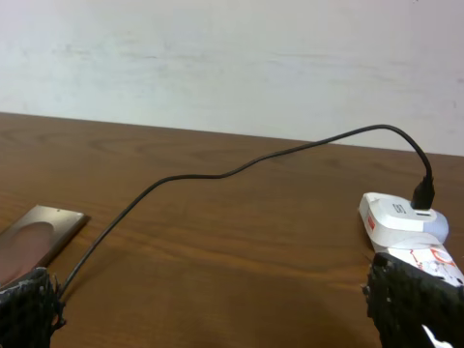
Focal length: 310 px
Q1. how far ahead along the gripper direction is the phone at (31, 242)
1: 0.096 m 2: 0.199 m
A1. 2: 0.199 m

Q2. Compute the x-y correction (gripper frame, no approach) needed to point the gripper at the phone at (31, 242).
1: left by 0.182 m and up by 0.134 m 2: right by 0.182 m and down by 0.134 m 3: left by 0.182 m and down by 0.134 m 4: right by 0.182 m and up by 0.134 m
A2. 3: left by 0.182 m and down by 0.134 m

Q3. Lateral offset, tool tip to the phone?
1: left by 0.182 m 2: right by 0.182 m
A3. 1: left by 0.182 m

